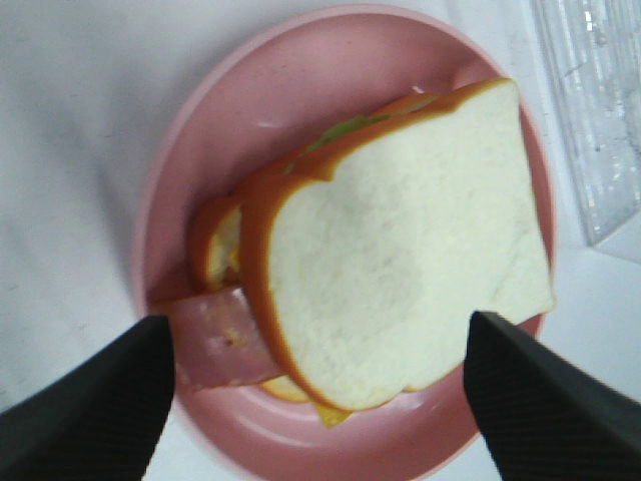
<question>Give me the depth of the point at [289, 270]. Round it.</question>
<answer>16 cm</answer>
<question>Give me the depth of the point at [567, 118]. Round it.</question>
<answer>30 cm</answer>
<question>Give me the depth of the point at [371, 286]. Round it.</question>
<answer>18 cm</answer>
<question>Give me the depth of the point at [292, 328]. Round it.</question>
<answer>16 cm</answer>
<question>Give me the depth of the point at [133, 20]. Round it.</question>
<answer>18 cm</answer>
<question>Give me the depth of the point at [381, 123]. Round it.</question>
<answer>18 cm</answer>
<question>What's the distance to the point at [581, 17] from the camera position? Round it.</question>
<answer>30 cm</answer>
